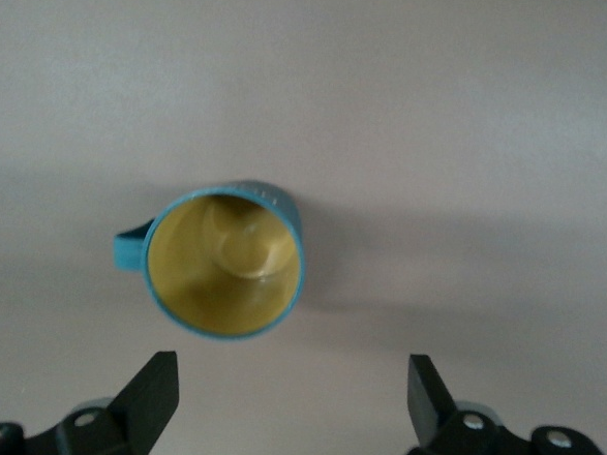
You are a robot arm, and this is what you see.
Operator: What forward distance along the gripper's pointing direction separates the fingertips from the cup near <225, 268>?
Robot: Approximately 138 millimetres.
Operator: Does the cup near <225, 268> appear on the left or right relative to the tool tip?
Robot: Left, I think.
